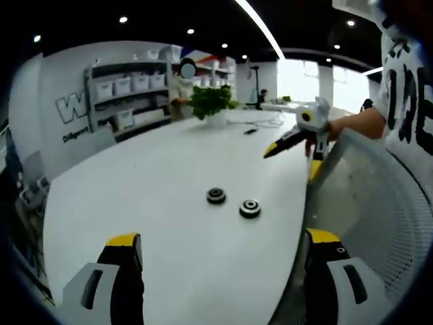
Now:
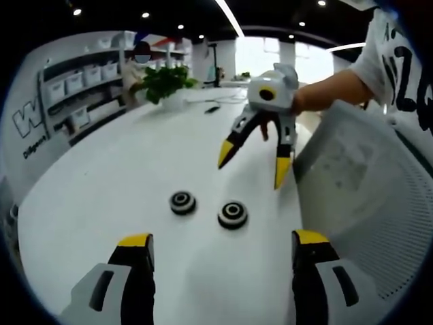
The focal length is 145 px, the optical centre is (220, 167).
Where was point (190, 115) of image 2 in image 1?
[231, 134]
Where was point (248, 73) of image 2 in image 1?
[288, 97]
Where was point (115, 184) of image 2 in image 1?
[163, 178]
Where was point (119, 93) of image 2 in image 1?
[164, 103]
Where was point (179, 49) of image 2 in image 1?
[223, 67]
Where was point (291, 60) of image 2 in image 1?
[330, 84]
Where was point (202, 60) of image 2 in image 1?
[245, 81]
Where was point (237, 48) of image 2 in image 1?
[279, 70]
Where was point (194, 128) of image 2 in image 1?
[233, 145]
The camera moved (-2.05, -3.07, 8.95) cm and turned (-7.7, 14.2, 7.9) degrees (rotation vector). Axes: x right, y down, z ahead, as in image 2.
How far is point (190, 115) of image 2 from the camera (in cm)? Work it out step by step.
Same point in image 1: (231, 134)
Lens distortion: small
With the camera's turn undone = (231, 134) rotated by (7.7, -14.2, -7.9) degrees = (188, 113)
Disparity in x = 188 - 190 = -2 px, too small to triangulate
Estimated depth ≈ 66.3 cm
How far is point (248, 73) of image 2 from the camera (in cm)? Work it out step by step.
Same point in image 1: (288, 97)
Lens distortion: too large to triangulate
Estimated depth ≈ 332.0 cm
